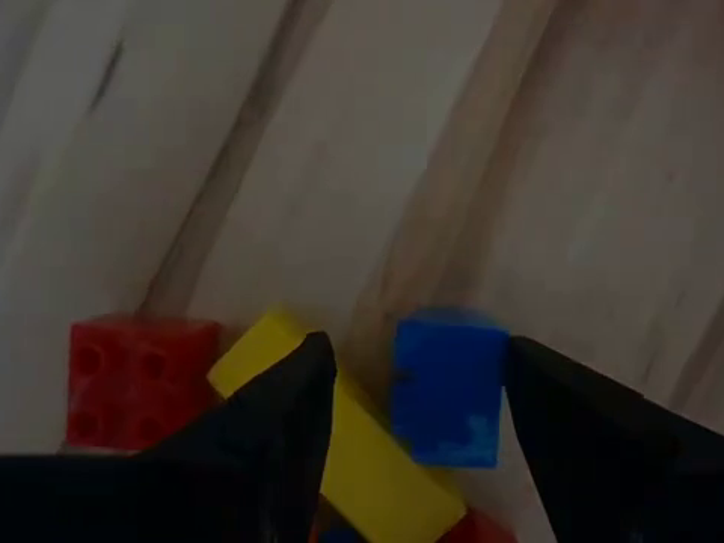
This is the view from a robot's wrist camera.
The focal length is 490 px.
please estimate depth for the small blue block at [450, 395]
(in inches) 4.2 inches
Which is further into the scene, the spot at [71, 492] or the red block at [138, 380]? The red block at [138, 380]
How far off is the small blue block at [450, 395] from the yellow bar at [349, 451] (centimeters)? 2.9 centimeters
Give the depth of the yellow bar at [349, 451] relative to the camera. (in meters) 0.115 meters
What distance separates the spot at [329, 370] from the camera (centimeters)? 9.3 centimeters
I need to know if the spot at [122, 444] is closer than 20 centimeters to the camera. Yes
